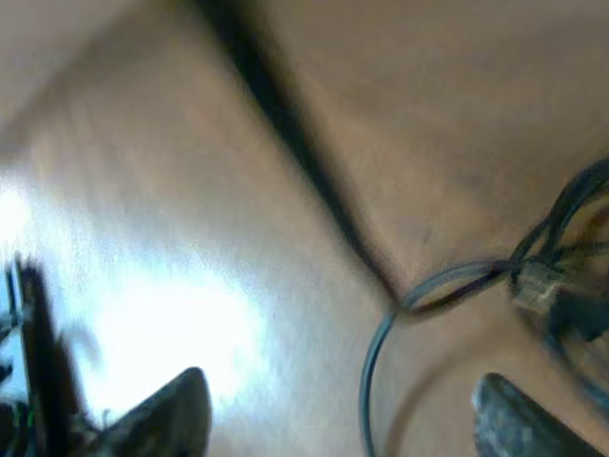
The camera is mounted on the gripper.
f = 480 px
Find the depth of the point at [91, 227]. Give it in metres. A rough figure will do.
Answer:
0.49 m
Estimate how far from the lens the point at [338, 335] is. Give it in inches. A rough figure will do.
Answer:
11 in
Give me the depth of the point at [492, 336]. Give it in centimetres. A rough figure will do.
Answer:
23 cm
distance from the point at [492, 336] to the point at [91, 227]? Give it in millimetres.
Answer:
399 mm
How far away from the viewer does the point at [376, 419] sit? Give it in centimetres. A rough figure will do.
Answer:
25 cm
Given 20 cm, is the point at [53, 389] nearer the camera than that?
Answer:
No
